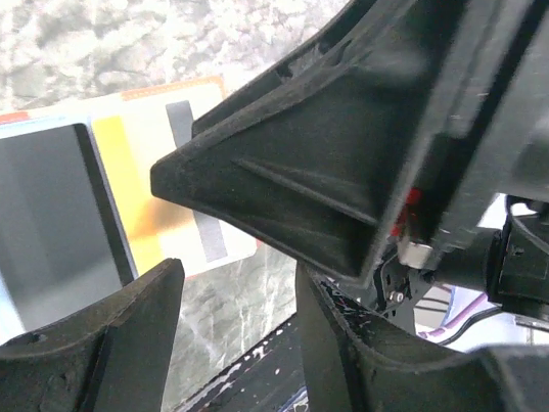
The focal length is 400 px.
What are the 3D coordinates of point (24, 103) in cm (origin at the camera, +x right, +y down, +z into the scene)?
(-11.1, -4.5, 17.3)

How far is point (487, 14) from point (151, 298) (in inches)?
3.82

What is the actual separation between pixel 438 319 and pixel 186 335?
337mm

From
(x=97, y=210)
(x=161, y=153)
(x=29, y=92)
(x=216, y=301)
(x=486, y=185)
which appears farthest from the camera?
(x=216, y=301)

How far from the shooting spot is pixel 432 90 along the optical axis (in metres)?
0.091

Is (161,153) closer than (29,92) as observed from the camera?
No

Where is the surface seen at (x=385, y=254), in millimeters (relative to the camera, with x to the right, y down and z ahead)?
(99, 43, 362)

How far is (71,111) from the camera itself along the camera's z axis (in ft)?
0.611

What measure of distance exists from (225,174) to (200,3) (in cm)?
14.8

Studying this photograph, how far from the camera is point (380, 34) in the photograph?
0.091m

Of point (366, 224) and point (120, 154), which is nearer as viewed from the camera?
point (366, 224)

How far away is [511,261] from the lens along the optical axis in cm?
33.7

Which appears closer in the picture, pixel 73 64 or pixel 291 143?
pixel 291 143

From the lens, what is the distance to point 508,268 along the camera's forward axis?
1.104 feet

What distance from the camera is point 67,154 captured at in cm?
18.5

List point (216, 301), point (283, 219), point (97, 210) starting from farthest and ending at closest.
point (216, 301) > point (97, 210) > point (283, 219)

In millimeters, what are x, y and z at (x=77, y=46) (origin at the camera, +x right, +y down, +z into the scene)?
(-93, -75, 187)

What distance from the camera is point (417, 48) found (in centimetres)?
9.2

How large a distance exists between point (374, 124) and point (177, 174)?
6.5 cm

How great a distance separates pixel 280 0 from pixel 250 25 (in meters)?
0.033

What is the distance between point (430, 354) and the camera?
0.069 m

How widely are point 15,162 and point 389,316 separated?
0.325 metres

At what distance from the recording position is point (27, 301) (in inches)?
6.97
